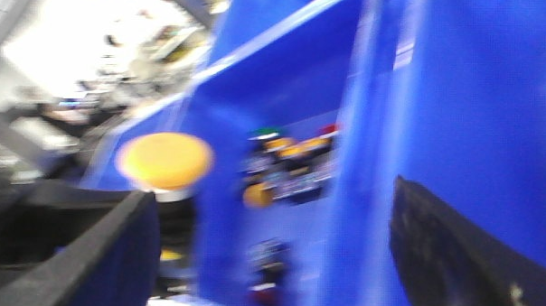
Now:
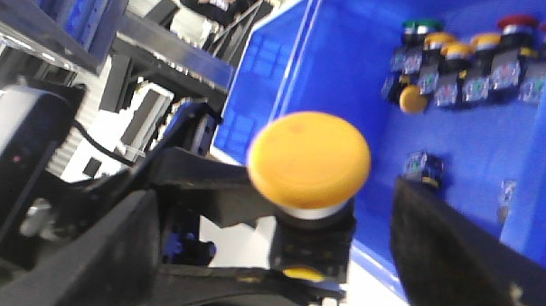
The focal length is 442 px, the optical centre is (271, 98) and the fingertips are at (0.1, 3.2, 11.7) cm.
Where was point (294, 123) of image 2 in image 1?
[157, 138]
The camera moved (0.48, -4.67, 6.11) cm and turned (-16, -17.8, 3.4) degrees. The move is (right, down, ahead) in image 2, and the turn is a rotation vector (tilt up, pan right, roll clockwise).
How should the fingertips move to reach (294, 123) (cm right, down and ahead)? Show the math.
Same point in image 1: (157, 138)
Lens distortion: small
Corrected for the turn = (157, 138) rotated by (16, 17.8, -3.4) degrees = (296, 16)
Disparity in y = 16 - 123 = -107 px
Pixels from centre = 16 - 98 = -82 px
Depth = (focal length * move down - pixels from centre * move ahead) / disparity = (442 * (-4.67) - (-82) * 6.11) / (-107) = (-2064.14 - (-501.02)) / (-107) = -1563.12 / (-107) = 14.6 cm
Right of the camera = (x - centre x) * depth / focal length = (294 - 271) * 14.6 / 442 = 0.8 cm
Down from the camera = (y - centre y) * depth / focal length = (123 - 98) * 14.6 / 442 = 0.8 cm
From the fingertips = (right, down, depth) - fingertips = (0.8, 0.8, 14.6) - (0.1, 3.2, 11.7) = (0.7, -2.4, 2.9) cm
Would closing now pinch that exact spot? no
